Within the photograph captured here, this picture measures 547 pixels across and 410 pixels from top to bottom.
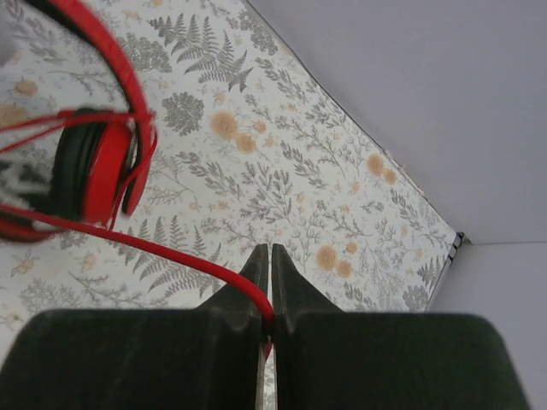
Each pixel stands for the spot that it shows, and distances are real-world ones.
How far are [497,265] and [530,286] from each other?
0.250ft

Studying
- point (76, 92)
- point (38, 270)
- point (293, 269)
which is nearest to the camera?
point (293, 269)

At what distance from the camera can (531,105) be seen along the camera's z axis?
17.19 inches

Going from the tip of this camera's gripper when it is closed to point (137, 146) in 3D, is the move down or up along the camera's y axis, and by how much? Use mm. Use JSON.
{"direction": "up", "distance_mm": 65}

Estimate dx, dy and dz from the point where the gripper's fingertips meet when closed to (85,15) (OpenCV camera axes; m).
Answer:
(-0.105, -0.128, 0.038)

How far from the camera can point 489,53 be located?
416 mm

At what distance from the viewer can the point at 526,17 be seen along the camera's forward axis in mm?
369

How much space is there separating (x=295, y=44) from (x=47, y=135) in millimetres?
396

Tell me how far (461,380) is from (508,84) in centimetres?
52.5

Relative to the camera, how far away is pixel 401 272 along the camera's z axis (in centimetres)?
61.9

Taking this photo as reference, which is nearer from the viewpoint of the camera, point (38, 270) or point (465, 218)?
point (38, 270)

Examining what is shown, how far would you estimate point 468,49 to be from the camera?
0.425m

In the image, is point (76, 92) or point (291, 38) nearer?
point (76, 92)

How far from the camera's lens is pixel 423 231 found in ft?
2.157

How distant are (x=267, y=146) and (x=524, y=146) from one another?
1.236 ft

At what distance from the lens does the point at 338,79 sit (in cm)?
57.2

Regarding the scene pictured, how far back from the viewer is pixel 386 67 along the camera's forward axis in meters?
0.507

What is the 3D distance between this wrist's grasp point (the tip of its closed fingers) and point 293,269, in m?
0.040

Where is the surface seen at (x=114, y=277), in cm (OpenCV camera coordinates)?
(-19.3, 8.3, 40.4)

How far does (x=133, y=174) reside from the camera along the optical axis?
0.814 ft

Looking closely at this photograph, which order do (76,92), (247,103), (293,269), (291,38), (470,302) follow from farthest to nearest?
(470,302) → (291,38) → (247,103) → (76,92) → (293,269)

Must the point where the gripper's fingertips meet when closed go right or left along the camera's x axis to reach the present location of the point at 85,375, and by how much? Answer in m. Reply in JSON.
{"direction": "left", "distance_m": 0.016}

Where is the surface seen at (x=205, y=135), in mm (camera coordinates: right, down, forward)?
(-97, -104, 474)

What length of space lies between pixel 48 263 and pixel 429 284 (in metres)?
0.628

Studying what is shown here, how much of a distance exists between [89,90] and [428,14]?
0.436 meters

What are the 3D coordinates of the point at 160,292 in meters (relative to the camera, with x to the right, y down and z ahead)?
(-0.145, 0.107, 0.426)

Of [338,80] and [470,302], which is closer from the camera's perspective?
[338,80]
